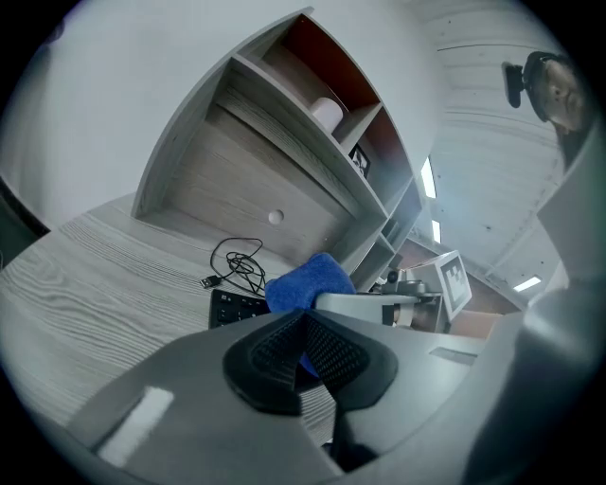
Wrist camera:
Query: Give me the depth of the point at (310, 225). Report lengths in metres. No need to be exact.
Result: 0.52 metres
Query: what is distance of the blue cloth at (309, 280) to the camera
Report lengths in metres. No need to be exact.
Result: 0.15 metres
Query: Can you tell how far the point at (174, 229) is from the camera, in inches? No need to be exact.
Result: 9 inches
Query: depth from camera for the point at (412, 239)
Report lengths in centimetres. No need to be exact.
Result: 477 centimetres
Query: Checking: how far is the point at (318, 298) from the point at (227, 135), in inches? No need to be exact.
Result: 16 inches
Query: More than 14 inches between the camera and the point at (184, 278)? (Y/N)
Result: N
